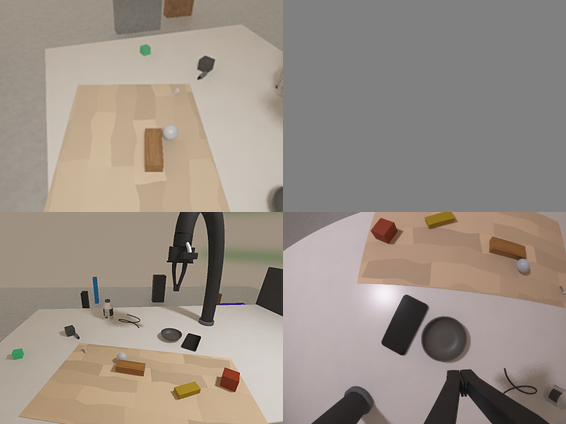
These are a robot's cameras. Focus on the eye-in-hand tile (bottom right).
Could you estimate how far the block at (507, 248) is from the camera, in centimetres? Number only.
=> 34.9
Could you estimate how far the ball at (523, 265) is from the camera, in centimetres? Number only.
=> 33.7
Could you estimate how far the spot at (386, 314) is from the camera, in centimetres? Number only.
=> 39.4
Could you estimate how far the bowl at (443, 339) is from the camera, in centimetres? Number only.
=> 37.9
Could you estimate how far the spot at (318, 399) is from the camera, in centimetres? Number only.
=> 40.4
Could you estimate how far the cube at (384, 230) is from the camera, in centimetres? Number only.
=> 35.1
